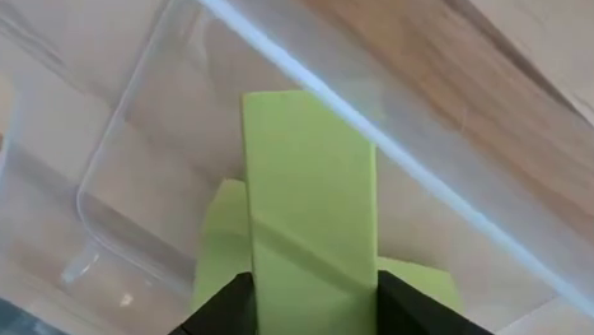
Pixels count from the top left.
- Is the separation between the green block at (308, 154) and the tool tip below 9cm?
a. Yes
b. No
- a
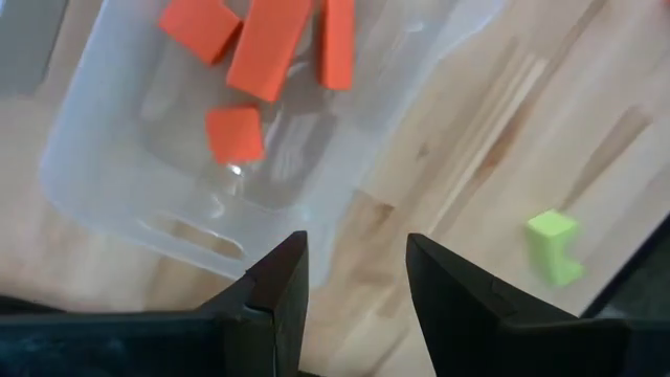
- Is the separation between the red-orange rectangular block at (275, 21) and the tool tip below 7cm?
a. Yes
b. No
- b
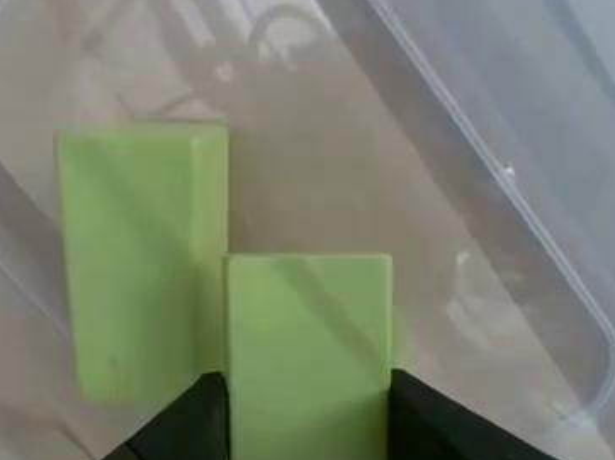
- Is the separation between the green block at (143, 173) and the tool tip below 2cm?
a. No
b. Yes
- a
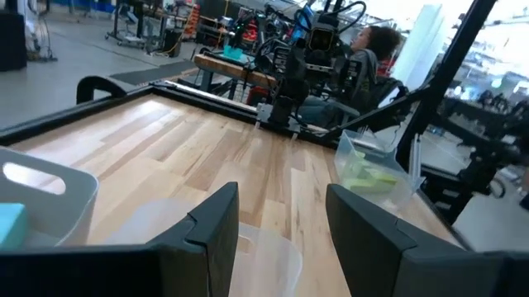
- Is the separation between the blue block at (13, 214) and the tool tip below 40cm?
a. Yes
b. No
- a
